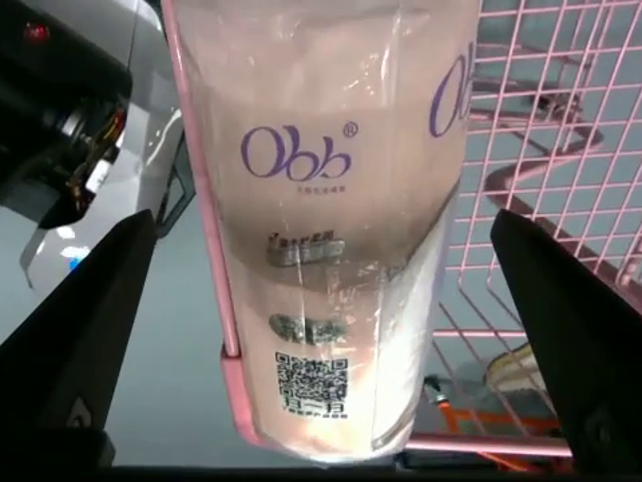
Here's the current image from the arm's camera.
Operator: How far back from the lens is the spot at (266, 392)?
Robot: 18.0 cm
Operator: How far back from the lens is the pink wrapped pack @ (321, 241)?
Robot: 12.5 cm
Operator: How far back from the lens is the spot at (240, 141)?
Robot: 11.3 cm
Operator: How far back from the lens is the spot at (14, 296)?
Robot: 90.3 cm
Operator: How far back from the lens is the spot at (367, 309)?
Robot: 14.3 cm
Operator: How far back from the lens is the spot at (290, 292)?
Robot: 13.7 cm
